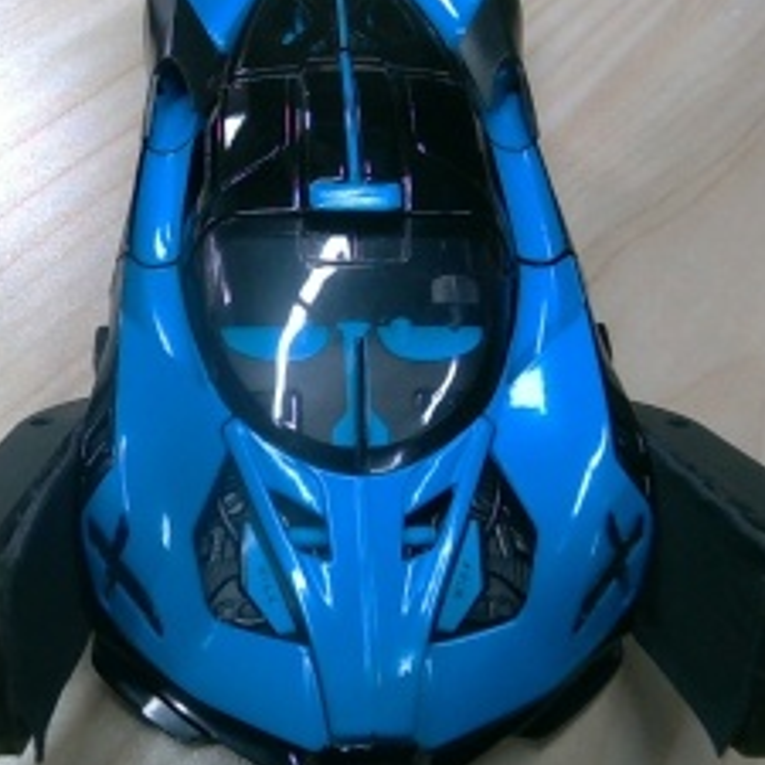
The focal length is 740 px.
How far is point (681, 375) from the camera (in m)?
0.12
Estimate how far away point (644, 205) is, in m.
0.14
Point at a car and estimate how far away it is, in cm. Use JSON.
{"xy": [368, 528], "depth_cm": 7.6}
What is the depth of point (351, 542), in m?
0.08
